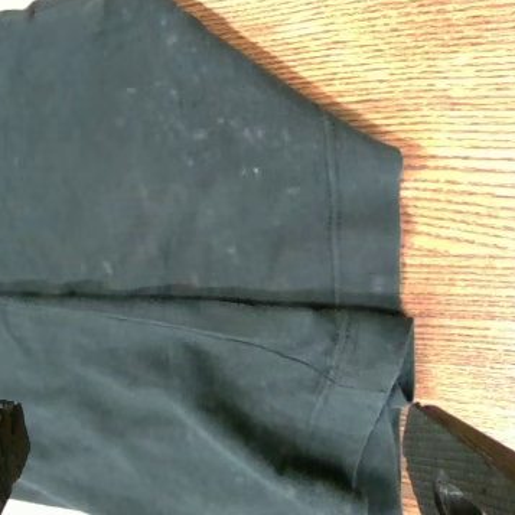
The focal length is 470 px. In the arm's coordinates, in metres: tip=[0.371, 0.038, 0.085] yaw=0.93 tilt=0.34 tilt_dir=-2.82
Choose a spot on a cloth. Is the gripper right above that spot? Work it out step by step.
Cloth: at (80, 224)
Spot straight below the gripper: (286, 285)
Error right in the picture ≈ -0.094 m
Error up in the picture ≈ 0.020 m
Picture right, in the arm's axes = (cos(yaw), sin(yaw)) = (cos(0.93), sin(0.93)) = (0.598, 0.802)
Picture up, in the arm's axes = (-sin(yaw), cos(yaw)) = (-0.802, 0.598)
Move = error right × picture right + error up × picture up = -0.094 × (0.598, 0.802) + 0.020 × (-0.802, 0.598) = (-0.072, -0.063) m
Goal = tip + move = (0.371, 0.038) + (-0.072, -0.063) = (0.299, -0.025) m
Distance to move = √((-0.072)² + (-0.063)²) = 0.096 m
Lined up (within 0.02 m)? 0.096 ≥ 0.02, so no
